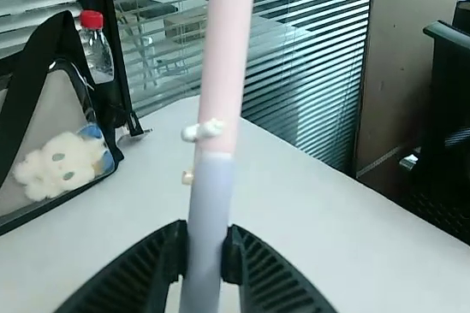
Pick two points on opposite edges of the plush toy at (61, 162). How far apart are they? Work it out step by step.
Physical size ≈ 7.8 cm
Edge pixels: (50, 140), (74, 188)
Size in pixels = √((74 - 50)² + (188 - 140)²) = 54 px
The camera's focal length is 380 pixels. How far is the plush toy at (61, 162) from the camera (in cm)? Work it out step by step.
Depth = focal length × physical size / size in pixels = 380 × 7.8 / 54 = 54.9 cm
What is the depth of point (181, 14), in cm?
82.7
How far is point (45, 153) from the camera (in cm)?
54.9
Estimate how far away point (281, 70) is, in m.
1.05
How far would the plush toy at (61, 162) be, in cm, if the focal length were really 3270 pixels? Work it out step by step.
Depth = focal length × physical size / size in pixels = 3270 × 7.8 / 54 = 472.3 cm
